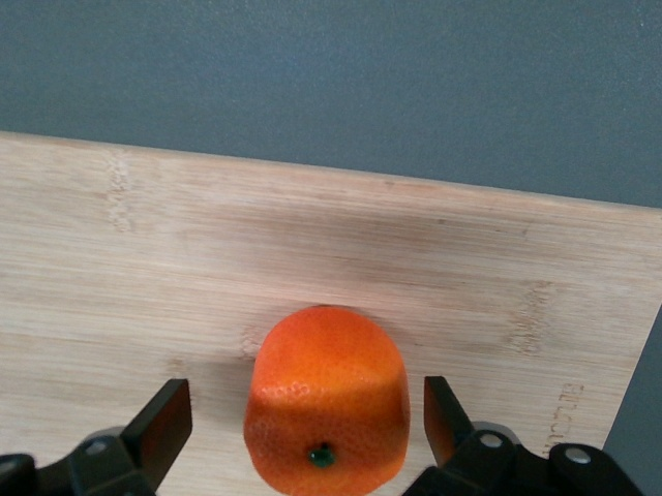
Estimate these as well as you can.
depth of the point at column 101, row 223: 0.169 m.
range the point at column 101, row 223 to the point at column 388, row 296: 0.127 m.
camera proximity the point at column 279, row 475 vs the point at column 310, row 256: The point at column 279, row 475.
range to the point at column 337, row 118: 0.168 m.
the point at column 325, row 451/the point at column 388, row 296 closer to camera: The point at column 325, row 451.
